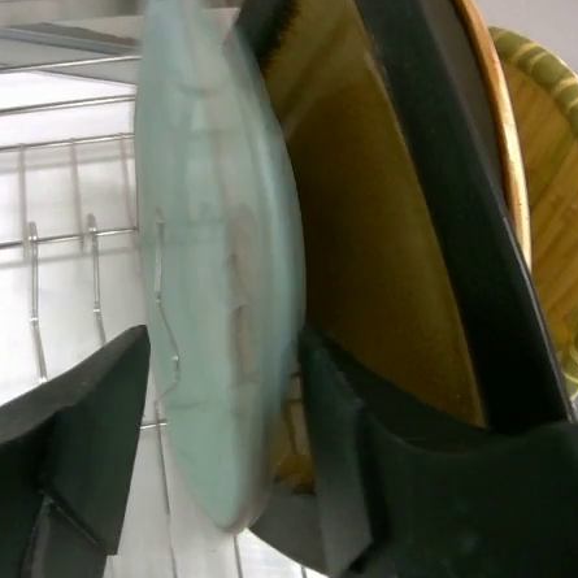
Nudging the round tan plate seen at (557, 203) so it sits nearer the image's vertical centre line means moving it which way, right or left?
left

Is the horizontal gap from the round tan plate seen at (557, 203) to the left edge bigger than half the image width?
yes

